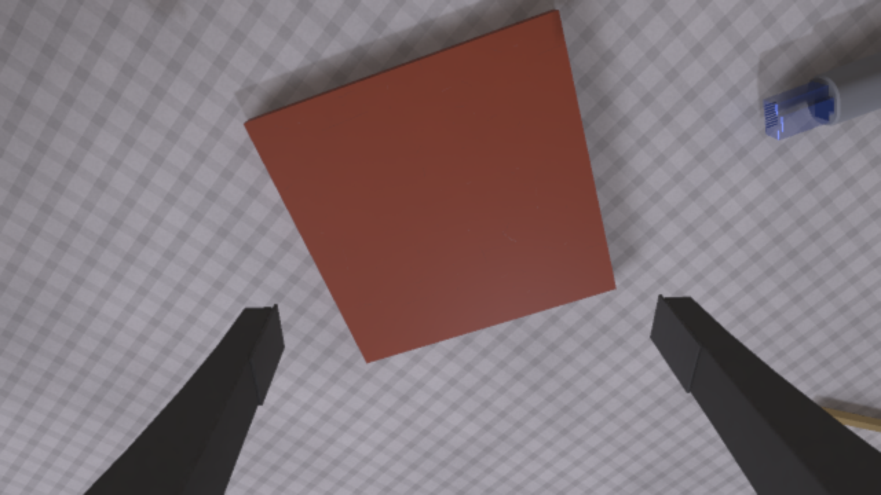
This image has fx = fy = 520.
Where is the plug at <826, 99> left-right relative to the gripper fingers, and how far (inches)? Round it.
The arm's lateral step to align the jaws with the plug at <826, 99> is 4 in right.
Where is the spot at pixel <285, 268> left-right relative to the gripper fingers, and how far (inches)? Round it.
The arm's lateral step to align the jaws with the spot at pixel <285, 268> is 2 in left.
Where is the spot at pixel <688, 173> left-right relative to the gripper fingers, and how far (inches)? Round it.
The arm's lateral step to align the jaws with the spot at pixel <688, 173> is 3 in right.
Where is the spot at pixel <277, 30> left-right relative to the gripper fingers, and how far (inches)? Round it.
The arm's lateral step to align the jaws with the spot at pixel <277, 30> is 2 in left.
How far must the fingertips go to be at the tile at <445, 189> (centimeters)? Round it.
The separation between the fingertips and the tile at <445, 189> measures 5 cm.
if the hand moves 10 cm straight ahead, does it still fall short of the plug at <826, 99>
no
